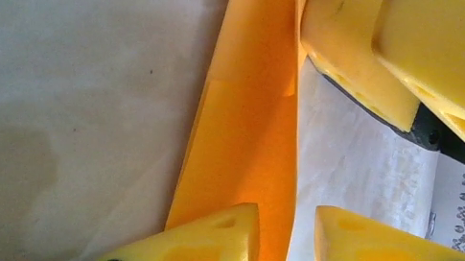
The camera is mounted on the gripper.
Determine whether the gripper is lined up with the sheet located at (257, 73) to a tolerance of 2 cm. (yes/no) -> no
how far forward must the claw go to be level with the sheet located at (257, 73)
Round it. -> 2 cm
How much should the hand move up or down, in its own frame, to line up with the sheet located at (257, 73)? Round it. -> up 3 cm
